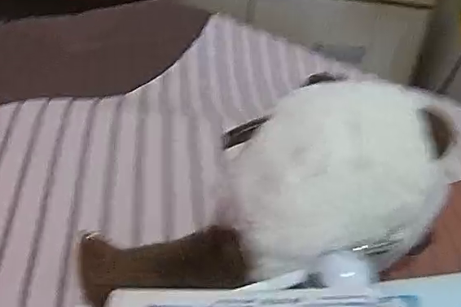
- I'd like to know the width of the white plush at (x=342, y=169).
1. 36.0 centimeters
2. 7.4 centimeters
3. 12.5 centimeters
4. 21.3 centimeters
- 2
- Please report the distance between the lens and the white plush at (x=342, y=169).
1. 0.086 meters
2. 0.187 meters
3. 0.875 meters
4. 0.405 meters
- 2
